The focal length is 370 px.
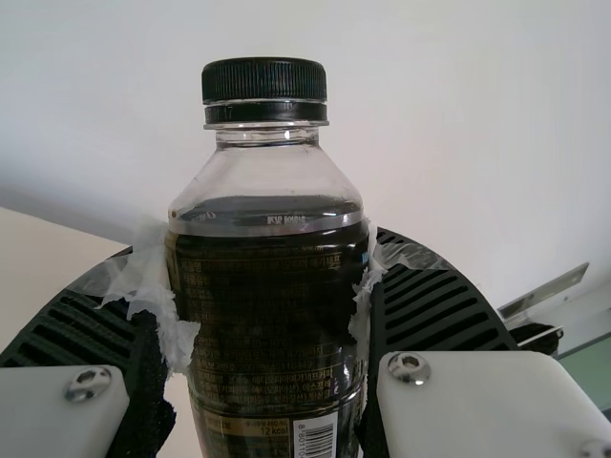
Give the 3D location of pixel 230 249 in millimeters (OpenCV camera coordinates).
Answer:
(-18, 6, 91)

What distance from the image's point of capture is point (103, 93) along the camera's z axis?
431 mm

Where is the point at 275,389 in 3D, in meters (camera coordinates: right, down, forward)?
(-0.008, 0.045, 0.099)

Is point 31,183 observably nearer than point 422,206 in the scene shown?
Yes

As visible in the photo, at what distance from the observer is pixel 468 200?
69.5 cm

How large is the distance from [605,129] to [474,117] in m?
0.28

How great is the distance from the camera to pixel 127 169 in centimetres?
50.7

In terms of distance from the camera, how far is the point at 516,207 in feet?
2.44

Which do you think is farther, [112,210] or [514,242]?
[514,242]

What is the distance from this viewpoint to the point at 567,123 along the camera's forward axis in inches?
24.80

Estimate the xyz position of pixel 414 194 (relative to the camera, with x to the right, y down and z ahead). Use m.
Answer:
(0.195, -0.051, 0.664)

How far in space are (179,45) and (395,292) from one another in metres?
0.42

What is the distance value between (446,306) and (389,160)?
53.8 cm

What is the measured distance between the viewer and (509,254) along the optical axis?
2.830 feet

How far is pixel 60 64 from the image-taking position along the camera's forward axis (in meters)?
0.40

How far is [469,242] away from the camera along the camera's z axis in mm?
793

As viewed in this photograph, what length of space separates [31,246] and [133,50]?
26.5cm

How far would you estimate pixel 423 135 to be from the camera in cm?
58.3

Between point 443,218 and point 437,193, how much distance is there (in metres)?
0.07

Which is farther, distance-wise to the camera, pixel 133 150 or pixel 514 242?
pixel 514 242

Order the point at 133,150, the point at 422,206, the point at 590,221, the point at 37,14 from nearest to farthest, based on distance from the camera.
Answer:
the point at 37,14
the point at 133,150
the point at 422,206
the point at 590,221

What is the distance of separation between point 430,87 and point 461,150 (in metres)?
0.14

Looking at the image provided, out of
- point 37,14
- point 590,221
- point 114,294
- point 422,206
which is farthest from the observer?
point 590,221
